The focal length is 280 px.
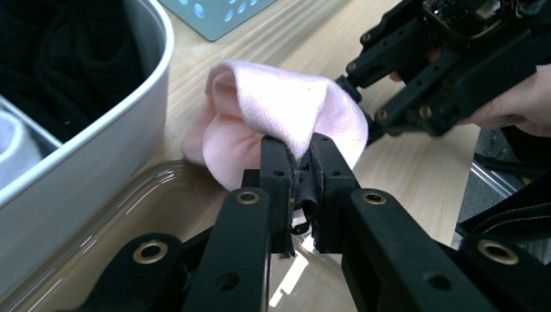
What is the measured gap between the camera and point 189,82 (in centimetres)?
19.3

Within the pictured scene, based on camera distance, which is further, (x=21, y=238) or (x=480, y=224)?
(x=480, y=224)

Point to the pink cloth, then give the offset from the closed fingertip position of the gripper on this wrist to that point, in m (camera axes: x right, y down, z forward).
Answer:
(273, 111), offset (-0.010, -0.023, -0.015)

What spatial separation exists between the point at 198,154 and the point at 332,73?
0.143 metres

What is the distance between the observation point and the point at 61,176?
87 millimetres

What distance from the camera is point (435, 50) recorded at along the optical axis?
173 millimetres

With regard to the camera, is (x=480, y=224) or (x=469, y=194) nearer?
(x=480, y=224)

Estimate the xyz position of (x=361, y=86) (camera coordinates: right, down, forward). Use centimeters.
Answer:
(6.0, -4.8, 19.5)

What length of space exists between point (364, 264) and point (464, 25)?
0.438 feet

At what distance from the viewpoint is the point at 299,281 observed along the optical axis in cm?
16.2

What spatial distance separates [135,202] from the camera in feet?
0.494

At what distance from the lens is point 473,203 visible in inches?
43.48

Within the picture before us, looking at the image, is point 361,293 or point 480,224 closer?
point 361,293

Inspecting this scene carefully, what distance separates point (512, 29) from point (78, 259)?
226 mm

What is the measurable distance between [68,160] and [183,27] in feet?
0.527

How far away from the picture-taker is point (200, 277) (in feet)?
0.159

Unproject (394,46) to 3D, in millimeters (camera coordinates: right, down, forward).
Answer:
(74, -68, 174)

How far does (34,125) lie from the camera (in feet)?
0.328
